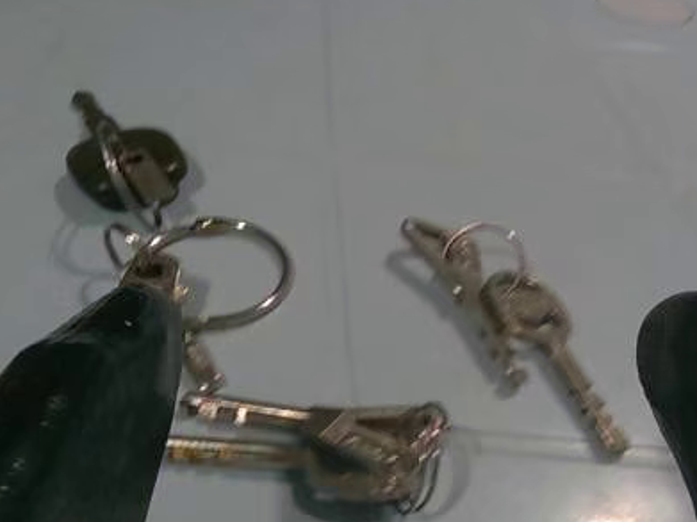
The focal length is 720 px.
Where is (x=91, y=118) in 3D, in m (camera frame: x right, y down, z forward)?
(-0.083, -0.046, 0.235)

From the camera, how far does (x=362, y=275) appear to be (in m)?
0.185

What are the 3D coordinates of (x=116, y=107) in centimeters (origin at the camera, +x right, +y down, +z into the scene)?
(-7.7, -5.1, 24.3)

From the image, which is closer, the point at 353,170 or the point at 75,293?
the point at 75,293

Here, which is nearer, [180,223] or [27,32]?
[180,223]

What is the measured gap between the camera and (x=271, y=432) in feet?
0.485

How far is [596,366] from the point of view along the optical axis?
0.163m

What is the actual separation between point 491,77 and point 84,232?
0.529 feet

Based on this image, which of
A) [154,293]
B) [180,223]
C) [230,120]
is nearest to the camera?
[154,293]

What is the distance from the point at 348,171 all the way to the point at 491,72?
9.3cm

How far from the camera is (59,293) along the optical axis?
0.582 feet

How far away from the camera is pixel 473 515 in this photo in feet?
0.446

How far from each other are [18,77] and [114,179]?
0.090 metres

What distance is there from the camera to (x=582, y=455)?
0.480 feet

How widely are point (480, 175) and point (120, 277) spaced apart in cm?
11.0

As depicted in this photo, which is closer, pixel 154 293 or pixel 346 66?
pixel 154 293

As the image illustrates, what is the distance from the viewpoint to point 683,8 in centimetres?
34.2

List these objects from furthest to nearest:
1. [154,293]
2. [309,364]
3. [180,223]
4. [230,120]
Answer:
1. [230,120]
2. [180,223]
3. [309,364]
4. [154,293]

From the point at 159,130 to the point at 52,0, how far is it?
0.453ft

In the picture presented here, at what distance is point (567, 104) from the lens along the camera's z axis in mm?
262

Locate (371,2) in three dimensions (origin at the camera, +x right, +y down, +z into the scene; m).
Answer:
(0.010, -0.116, 0.325)

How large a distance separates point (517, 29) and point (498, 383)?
0.202 metres

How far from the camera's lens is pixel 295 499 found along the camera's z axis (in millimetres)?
137
